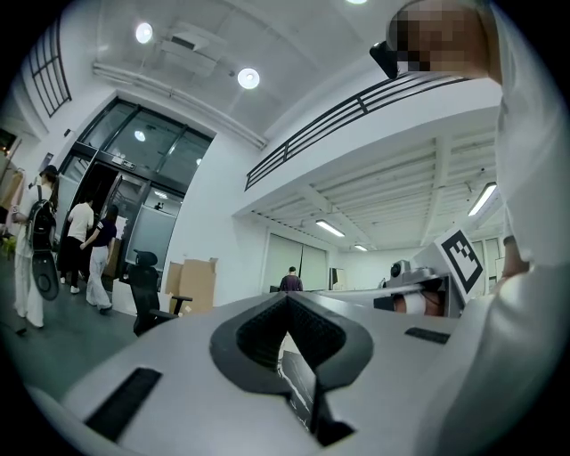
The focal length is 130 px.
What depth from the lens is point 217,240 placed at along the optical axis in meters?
2.939

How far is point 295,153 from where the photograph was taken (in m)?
2.238

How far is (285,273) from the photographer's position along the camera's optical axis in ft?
14.257

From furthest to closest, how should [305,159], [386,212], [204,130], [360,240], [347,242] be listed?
[347,242]
[360,240]
[204,130]
[386,212]
[305,159]

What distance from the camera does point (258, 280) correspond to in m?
3.525

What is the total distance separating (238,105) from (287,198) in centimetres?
322.6

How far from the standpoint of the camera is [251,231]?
141.50 inches

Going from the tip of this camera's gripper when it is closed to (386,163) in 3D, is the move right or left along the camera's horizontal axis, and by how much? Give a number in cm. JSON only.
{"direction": "right", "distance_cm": 136.7}

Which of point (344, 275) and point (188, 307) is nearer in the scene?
point (188, 307)

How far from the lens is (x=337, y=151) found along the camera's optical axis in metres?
1.298

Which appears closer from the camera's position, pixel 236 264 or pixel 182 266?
pixel 182 266

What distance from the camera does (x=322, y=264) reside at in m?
5.816

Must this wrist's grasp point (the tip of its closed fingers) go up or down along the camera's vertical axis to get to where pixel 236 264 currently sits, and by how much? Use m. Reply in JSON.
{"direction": "down", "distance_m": 0.858}

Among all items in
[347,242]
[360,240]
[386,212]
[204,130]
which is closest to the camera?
[386,212]

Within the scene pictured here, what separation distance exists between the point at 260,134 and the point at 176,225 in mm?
3648

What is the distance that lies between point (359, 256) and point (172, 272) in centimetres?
684.6

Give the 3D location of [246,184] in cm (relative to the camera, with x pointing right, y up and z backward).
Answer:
(-108.8, 120.0, -360.4)

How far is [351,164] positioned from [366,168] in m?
0.421

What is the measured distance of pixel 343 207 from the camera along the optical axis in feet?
9.088

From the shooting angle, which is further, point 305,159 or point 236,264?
point 236,264

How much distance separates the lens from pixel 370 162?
60.30 inches

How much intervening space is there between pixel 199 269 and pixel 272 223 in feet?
7.696

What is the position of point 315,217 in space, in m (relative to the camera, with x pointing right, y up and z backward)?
(0.804, 0.254, -3.459)

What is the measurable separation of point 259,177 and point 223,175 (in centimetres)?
99.7

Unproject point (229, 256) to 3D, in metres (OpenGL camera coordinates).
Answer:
(-1.346, -0.694, -3.079)

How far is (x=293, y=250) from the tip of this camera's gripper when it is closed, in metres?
4.724

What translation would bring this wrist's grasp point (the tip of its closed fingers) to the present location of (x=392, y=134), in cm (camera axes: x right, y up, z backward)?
(95.6, 88.7, -76.3)
